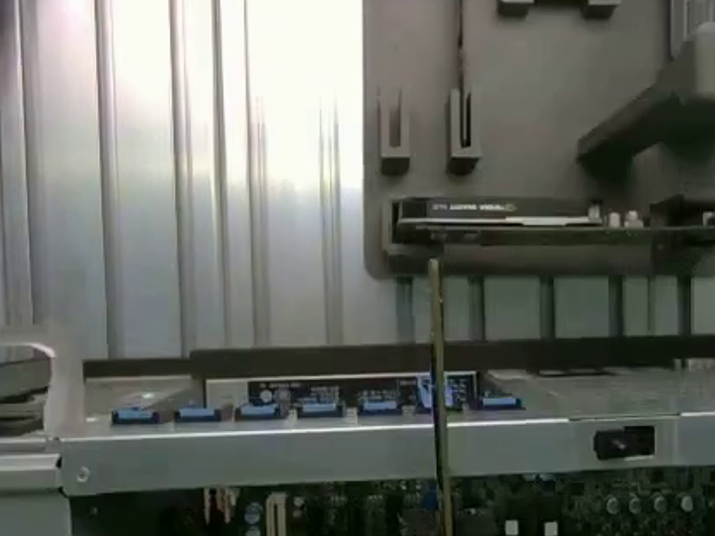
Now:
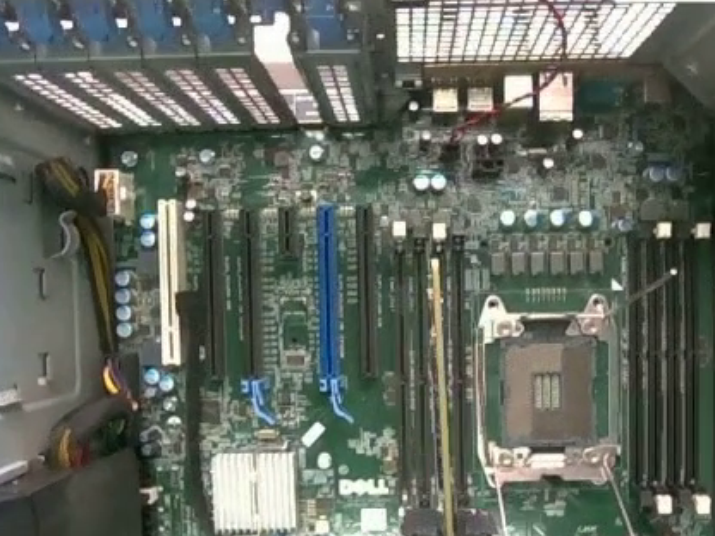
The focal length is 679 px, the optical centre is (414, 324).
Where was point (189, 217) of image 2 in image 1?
[298, 513]
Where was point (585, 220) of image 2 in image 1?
[686, 506]
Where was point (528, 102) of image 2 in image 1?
hidden
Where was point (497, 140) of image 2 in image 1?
hidden
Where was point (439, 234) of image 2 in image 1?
[550, 533]
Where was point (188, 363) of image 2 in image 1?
out of view
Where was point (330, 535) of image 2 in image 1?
out of view
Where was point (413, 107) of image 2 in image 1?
hidden
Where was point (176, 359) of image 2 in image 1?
out of view
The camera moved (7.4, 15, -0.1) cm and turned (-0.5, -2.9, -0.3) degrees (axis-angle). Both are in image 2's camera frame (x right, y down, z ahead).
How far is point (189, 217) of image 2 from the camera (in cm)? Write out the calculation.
In image 1: (298, 513)
Lens distortion: small
Without the rotation = (298, 513) rotated by (0.5, 2.9, 0.3) degrees = (332, 505)
Disparity in y = 505 - 217 = 288 px
Pixels from centre = 505 - 324 = 181 px
Depth = (focal length × move down - pixels from centre × move ahead) / disparity = (679 × 15 - 181 × (-0.1)) / 288 = (10185 - (-18.1)) / 288 = 10203.1 / 288 = 35.4 cm
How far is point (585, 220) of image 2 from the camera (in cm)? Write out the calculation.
In image 1: (686, 506)
Lens distortion: small
Without the rotation = (686, 506) rotated by (0.5, 2.9, 0.3) degrees = (725, 505)
Disparity in y = 505 - 220 = 285 px
Pixels from centre = 505 - 324 = 181 px
Depth = (focal length × move down - pixels from centre × move ahead) / disparity = (679 × 15 - 181 × (-0.1)) / 285 = (10185 - (-18.1)) / 285 = 10203.1 / 285 = 35.8 cm
